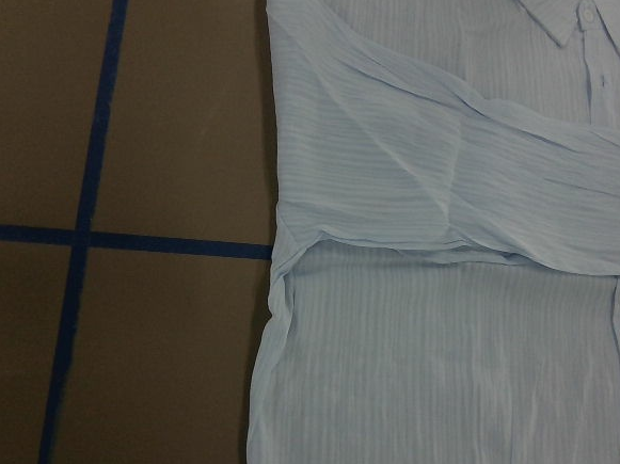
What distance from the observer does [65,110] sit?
0.327 meters

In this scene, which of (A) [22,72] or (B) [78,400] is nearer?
(B) [78,400]

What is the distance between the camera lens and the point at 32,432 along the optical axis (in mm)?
273

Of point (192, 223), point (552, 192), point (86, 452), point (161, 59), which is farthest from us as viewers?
point (552, 192)

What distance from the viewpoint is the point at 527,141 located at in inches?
15.45

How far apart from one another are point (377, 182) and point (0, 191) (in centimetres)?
24.1

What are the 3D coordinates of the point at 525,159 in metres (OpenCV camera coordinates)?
(0.170, -0.057, 0.387)

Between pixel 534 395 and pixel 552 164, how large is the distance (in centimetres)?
17.9

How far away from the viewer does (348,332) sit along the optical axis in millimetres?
322

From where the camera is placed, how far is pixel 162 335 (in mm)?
300

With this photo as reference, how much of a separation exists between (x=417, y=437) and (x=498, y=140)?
9.08 inches

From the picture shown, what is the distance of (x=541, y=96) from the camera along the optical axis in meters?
0.408

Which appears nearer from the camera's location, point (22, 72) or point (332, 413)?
point (332, 413)

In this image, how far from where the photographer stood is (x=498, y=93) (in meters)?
0.400

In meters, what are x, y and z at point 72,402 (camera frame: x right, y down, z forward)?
(-0.134, 0.096, 0.281)

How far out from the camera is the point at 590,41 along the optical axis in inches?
17.07

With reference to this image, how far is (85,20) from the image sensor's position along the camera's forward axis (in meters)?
0.347

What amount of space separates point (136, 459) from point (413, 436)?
0.547 feet

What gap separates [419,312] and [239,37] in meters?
0.236

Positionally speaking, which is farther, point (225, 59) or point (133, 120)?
point (225, 59)

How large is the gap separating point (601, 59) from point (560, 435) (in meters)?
0.320

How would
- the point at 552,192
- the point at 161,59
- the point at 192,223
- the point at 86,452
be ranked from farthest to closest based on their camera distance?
1. the point at 552,192
2. the point at 161,59
3. the point at 192,223
4. the point at 86,452

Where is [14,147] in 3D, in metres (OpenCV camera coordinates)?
(-0.184, -0.052, 0.313)
